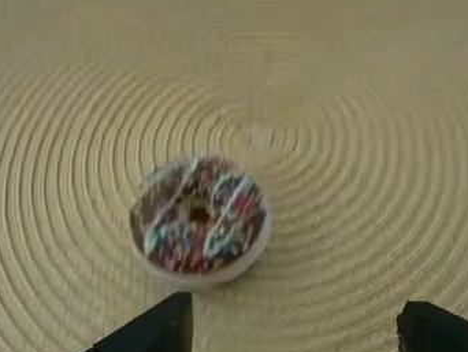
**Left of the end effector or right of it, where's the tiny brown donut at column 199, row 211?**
left

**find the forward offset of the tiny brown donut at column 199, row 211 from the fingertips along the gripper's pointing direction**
46 mm

